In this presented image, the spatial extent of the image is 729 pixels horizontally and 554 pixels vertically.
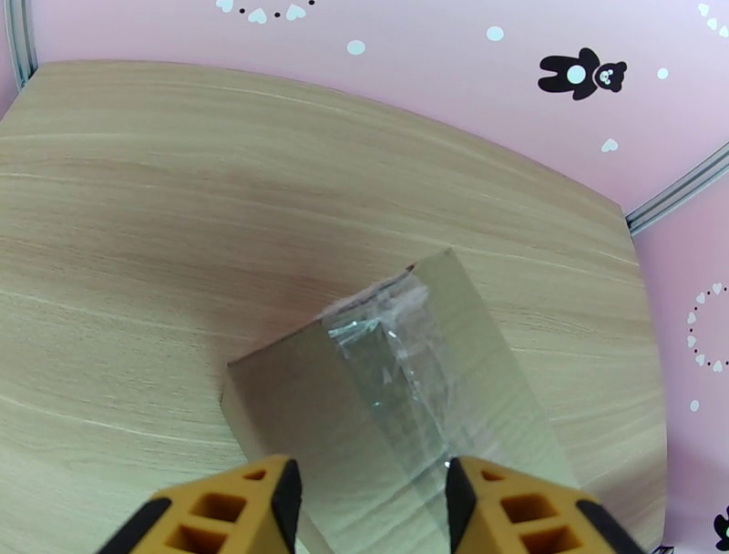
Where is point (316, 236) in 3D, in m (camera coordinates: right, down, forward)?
(-0.050, -0.044, 0.364)

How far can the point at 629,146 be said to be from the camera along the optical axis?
1.710 feet

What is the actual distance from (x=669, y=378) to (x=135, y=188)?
92.2cm

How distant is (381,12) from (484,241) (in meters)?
0.307

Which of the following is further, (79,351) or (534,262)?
(534,262)

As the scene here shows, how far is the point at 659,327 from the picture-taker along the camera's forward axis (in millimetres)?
618

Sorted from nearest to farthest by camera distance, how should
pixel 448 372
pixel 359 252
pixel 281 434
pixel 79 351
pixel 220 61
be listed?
pixel 281 434
pixel 448 372
pixel 79 351
pixel 359 252
pixel 220 61

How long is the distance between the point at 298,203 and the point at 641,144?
0.602 meters

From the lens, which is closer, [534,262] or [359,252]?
[359,252]

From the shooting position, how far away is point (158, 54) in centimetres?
36.6

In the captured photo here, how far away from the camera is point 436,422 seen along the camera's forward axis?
158 millimetres

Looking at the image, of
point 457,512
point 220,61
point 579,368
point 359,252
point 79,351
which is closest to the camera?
point 457,512

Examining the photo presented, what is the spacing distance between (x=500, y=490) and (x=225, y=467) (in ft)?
0.829

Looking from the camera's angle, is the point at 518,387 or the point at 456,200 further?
the point at 456,200

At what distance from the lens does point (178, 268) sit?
0.299 m

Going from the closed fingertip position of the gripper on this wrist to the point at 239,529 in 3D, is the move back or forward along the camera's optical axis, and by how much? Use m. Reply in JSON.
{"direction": "back", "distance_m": 0.035}

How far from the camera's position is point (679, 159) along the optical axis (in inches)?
20.60

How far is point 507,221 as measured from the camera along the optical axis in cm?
48.3

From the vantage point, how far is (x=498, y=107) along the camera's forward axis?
49.0 cm

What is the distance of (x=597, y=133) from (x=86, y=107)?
74.1 cm

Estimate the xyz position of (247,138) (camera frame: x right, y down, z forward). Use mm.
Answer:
(-131, -155, 376)

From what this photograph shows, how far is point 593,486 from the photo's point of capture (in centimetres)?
38.1

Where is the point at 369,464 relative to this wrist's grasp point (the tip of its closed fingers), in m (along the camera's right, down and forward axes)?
(-0.002, 0.025, 0.054)

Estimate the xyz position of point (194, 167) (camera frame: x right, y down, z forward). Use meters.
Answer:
(-0.175, -0.116, 0.340)

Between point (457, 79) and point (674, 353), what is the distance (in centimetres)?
66.2

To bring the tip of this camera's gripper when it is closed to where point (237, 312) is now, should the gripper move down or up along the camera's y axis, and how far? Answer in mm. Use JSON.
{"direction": "up", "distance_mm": 24}

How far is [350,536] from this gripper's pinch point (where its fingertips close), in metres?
0.068
